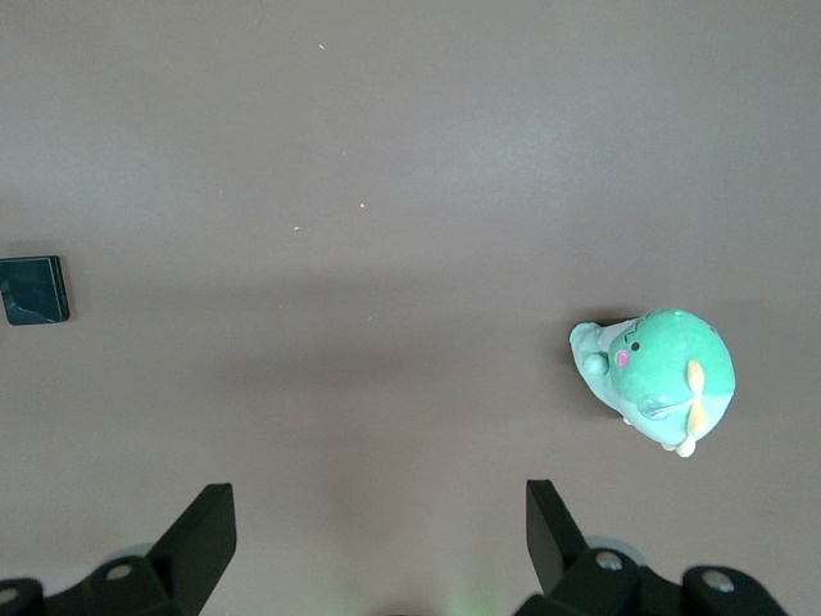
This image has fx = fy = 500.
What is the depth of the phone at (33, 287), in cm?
63.2
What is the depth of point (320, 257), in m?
0.592
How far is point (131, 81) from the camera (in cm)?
56.6
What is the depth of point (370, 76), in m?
0.547
